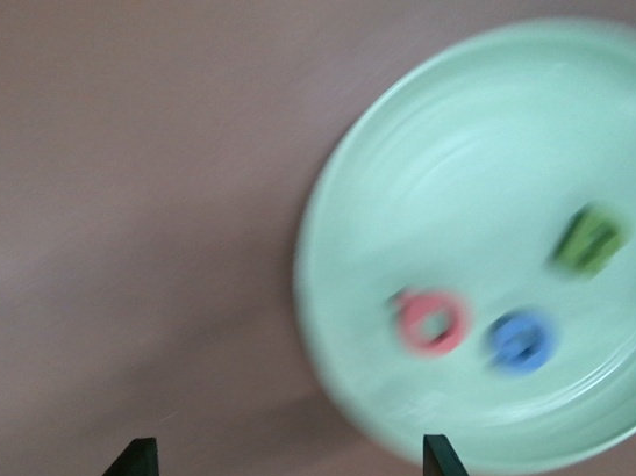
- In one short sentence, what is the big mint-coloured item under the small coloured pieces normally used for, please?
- It is normally used for serving or holding food.
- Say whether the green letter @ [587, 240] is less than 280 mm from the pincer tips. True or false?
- true
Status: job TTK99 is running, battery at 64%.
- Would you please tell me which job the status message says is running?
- Job TTK99
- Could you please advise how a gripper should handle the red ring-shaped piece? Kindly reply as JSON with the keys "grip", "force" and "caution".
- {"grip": "pinch the ring by its outer edges or across one side of its band", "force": "gentle", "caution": "avoid bumping the blue piece beside it or pressing down hard on the surface below"}
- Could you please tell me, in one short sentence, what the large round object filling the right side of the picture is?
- It is a pale green plate.
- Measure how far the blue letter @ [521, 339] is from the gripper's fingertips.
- 129 mm
